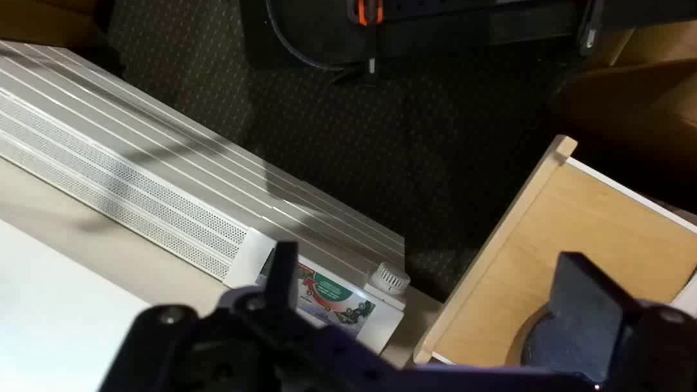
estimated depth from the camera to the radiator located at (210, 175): 933 mm
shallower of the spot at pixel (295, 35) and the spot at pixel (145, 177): the spot at pixel (295, 35)
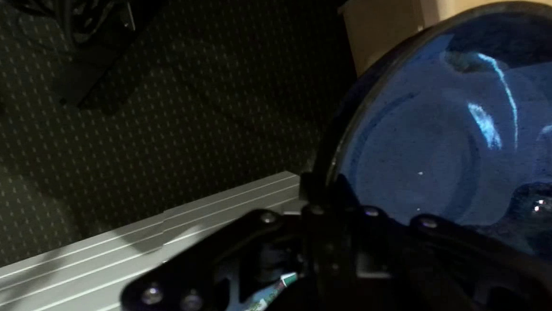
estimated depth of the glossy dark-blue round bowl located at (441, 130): 203 mm
